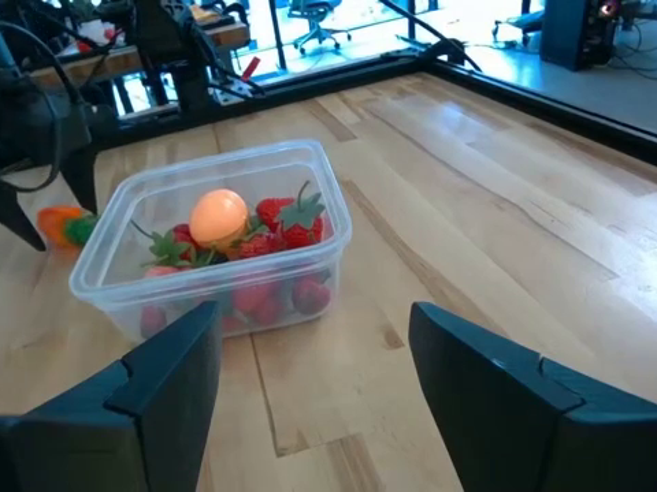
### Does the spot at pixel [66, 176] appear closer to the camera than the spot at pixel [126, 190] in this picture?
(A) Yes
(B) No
(B) No

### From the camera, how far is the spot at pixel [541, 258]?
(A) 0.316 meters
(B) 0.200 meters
(A) 0.316 meters

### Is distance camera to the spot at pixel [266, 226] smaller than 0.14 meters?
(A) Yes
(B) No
(B) No

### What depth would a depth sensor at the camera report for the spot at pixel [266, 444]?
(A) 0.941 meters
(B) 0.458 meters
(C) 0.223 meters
(C) 0.223 meters

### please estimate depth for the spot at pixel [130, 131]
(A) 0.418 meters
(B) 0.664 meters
(B) 0.664 meters

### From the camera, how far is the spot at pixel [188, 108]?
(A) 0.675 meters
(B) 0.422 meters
(A) 0.675 meters

